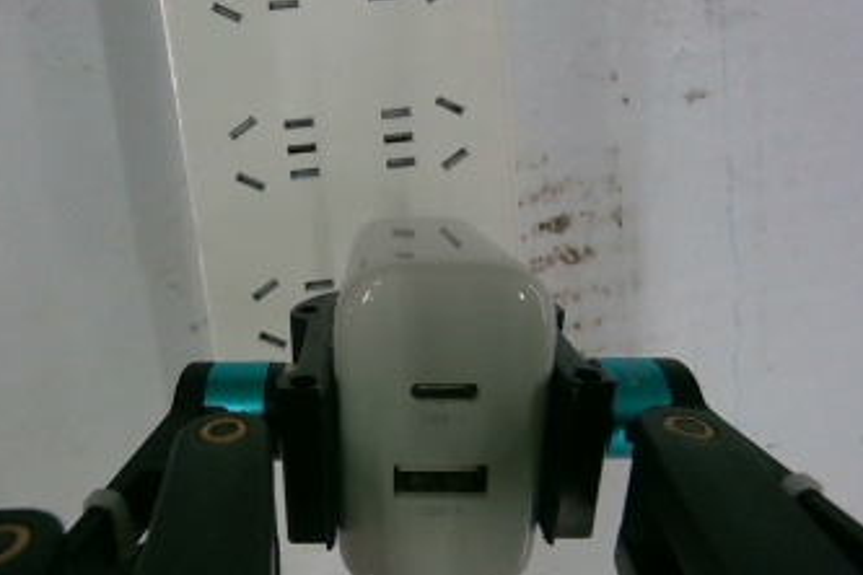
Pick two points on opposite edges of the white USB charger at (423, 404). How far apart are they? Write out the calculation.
Physical size ~ 3.0 cm
Edge pixels: (338, 404), (545, 404)
Apparent size = 545 - 338 = 207 px
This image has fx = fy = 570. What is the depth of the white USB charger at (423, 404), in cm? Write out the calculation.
Distance = focal length * physical size / apparent size = 570 * 3.0 / 207 = 8.3 cm
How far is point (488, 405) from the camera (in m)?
0.080
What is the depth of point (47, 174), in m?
0.170
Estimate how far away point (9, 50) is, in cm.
16.4
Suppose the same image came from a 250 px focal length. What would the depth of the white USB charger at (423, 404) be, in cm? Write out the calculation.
Distance = focal length * physical size / apparent size = 250 * 3.0 / 207 = 3.6 cm
